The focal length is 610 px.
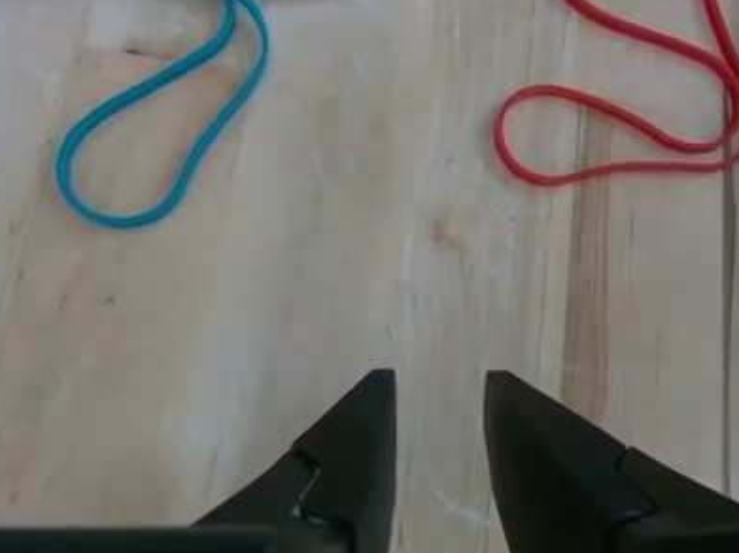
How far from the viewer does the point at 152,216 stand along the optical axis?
0.15 meters

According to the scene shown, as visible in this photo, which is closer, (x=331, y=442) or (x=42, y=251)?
(x=331, y=442)

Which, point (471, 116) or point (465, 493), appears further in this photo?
point (471, 116)

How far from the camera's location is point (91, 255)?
0.15m

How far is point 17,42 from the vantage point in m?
0.16

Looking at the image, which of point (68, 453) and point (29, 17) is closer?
point (68, 453)

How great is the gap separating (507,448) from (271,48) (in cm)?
12.2

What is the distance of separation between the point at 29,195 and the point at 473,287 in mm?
109

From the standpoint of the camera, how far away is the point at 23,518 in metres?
0.13

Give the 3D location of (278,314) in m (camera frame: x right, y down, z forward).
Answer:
(-0.021, 0.009, 0.147)

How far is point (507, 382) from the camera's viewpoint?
0.10 meters

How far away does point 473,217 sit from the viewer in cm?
15.8

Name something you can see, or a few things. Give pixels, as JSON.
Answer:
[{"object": "red band", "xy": [611, 110]}]

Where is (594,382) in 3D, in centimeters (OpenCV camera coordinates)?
(5.6, 2.6, 15.0)

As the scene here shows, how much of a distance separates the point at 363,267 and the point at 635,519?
0.10m

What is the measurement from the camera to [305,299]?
14.9 centimetres

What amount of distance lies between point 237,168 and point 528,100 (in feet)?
0.26

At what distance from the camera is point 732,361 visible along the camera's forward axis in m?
0.15
